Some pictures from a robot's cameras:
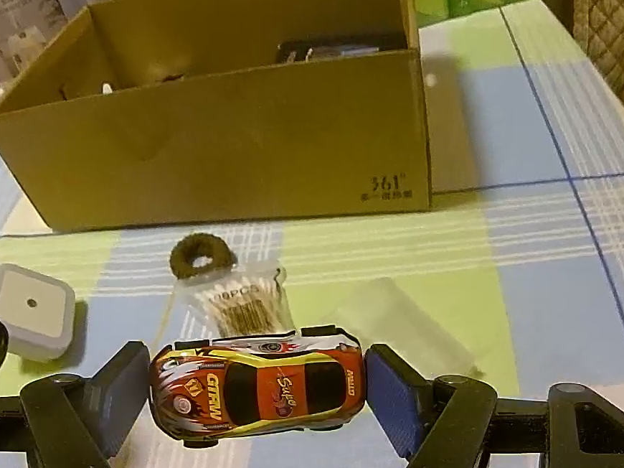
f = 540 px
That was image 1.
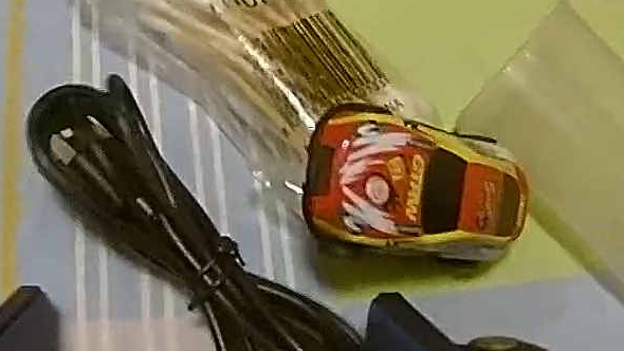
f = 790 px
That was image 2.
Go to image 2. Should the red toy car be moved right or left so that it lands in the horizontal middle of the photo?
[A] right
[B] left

B

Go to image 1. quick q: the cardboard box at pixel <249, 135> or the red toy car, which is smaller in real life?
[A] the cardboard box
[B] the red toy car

B

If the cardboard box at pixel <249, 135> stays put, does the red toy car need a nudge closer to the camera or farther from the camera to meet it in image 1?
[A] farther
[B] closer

A

